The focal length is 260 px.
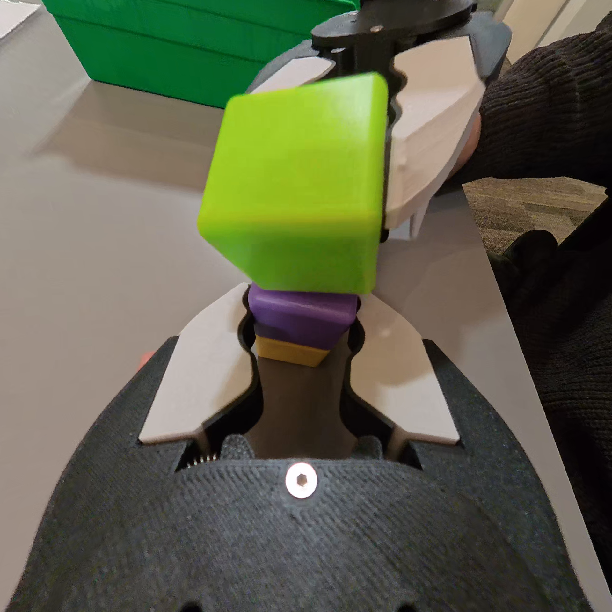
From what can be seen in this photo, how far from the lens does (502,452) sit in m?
0.06

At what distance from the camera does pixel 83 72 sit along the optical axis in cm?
28.5

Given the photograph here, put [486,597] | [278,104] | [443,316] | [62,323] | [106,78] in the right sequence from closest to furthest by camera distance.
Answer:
[486,597], [278,104], [62,323], [443,316], [106,78]

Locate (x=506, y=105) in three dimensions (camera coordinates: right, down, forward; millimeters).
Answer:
(160, -160, 205)

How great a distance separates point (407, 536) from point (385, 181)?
7.6 cm

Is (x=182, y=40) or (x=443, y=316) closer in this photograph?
(x=443, y=316)

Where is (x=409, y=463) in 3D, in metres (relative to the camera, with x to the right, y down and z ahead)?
(0.025, 0.038, 0.062)

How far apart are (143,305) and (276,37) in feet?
0.83

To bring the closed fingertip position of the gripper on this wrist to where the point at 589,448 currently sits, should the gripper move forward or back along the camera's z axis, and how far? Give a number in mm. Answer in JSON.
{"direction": "forward", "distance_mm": 31}

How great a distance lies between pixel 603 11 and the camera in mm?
1756

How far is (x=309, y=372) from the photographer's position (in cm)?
16.9

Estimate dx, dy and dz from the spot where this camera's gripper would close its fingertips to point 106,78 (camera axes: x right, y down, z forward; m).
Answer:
(-0.213, -0.234, 0.132)

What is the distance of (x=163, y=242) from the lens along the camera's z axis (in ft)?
0.65

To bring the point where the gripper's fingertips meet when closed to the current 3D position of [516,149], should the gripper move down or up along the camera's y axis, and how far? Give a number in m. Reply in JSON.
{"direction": "up", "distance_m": 0.126}

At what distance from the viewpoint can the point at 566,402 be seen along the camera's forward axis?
189 mm

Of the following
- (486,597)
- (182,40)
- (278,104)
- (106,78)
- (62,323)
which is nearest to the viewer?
(486,597)

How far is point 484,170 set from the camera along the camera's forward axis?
0.772 ft

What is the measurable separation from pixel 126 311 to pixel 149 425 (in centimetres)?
13.7

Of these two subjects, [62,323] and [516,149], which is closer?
[62,323]

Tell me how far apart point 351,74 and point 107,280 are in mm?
194

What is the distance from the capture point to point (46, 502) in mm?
123

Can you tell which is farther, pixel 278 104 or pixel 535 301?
pixel 535 301

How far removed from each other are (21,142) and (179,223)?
16.8 cm

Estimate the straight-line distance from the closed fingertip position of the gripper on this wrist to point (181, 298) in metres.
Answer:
0.09

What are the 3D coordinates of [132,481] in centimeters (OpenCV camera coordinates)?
(-3.6, 3.6, 5.3)

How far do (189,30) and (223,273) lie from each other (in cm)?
22.6

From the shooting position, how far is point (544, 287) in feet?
0.84
